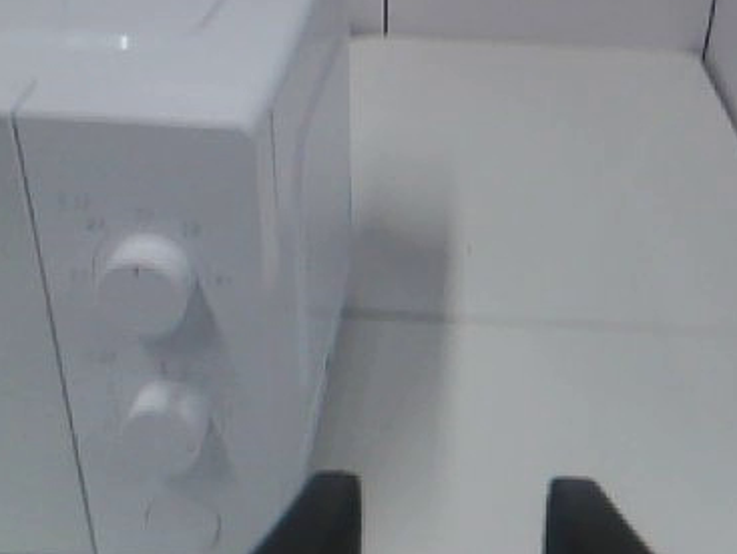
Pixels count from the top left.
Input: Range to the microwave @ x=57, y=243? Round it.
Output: Somewhere near 0.36m.
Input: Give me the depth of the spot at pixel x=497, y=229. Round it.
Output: Around 0.66m.
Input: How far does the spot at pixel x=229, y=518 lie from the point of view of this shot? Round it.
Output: Approximately 0.42m.
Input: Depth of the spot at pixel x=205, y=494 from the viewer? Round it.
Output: 0.42m, roughly.
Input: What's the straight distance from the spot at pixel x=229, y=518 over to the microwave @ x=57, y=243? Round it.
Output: They're about 0.14m apart.
